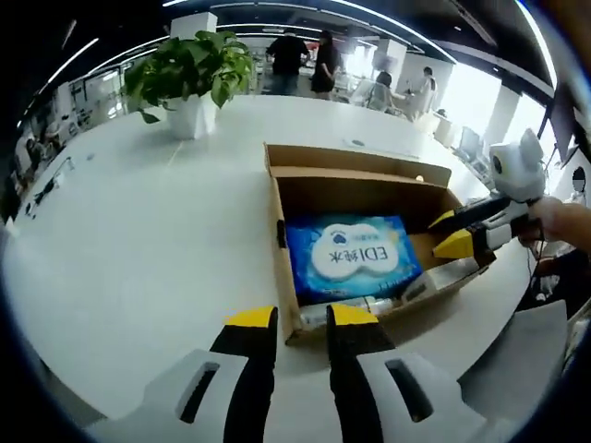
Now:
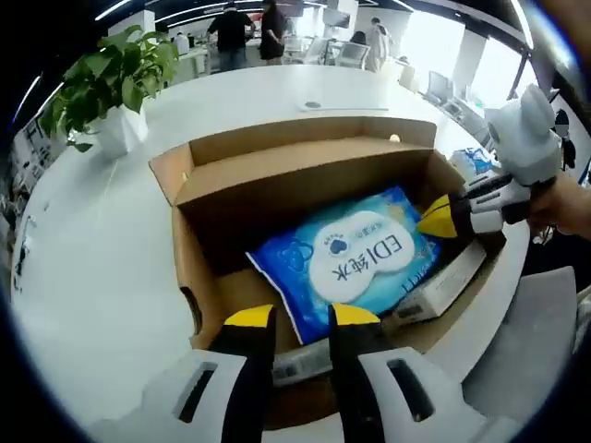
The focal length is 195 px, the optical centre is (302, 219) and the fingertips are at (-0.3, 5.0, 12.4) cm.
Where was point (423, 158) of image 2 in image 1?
[437, 195]
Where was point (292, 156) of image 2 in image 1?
[338, 172]
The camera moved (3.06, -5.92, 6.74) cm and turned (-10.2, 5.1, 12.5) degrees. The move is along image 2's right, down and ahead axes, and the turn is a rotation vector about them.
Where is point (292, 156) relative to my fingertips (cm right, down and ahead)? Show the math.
Match in image 1: (338, 172)
Lens distortion: small
With the camera's turn undone = (338, 172) rotated by (10.2, -5.1, -12.5) degrees = (307, 129)
Shift in y = 129 - 156 = -27 px
Pixels from centre = 129 - 219 = -90 px
Depth = (focal length * move down - pixels from centre * move ahead) / shift = (195 * (-5.92) - (-90) * 6.74) / (-27) = (-1154.4 - (-606.6)) / (-27) = -547.8 / (-27) = 20.3 cm
Right of the camera ≈ -1.1 cm
Down from the camera ≈ -6.9 cm
From the fingertips = (right, down, depth) - fingertips = (-1.1, -6.9, 20.3) - (-0.3, 5.0, 12.4) = (-0.8, -11.9, 7.9) cm
If I closed now, would that point be between the fingertips? no
